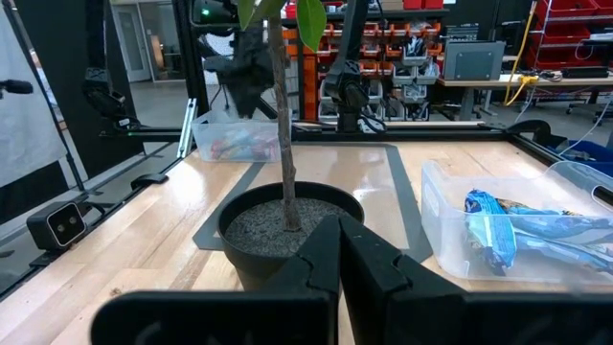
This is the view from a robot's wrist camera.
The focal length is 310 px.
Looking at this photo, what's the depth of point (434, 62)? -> 2.124m
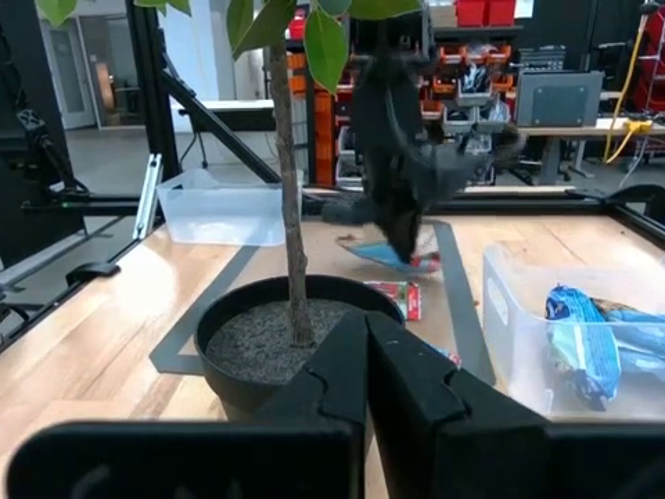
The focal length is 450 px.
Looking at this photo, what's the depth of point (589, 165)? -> 3.580m
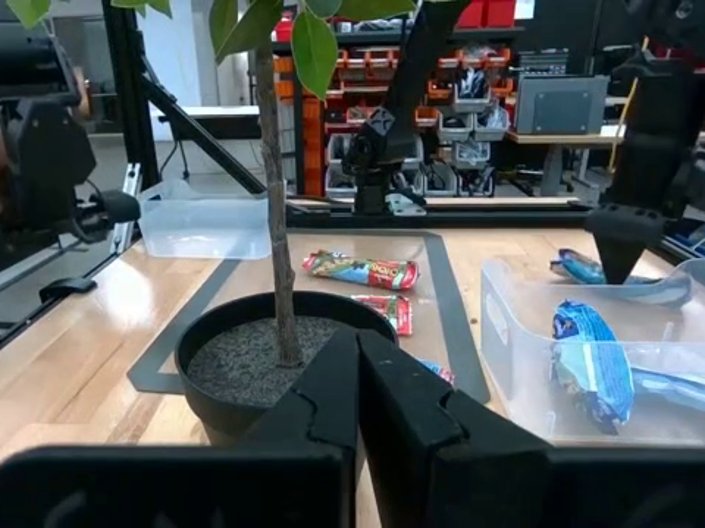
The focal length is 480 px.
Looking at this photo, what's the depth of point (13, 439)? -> 0.307m
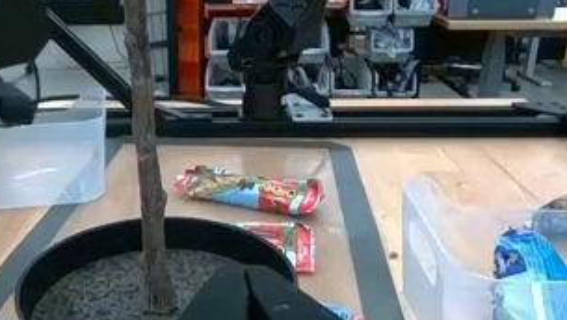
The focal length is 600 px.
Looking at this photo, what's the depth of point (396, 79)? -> 2.379m
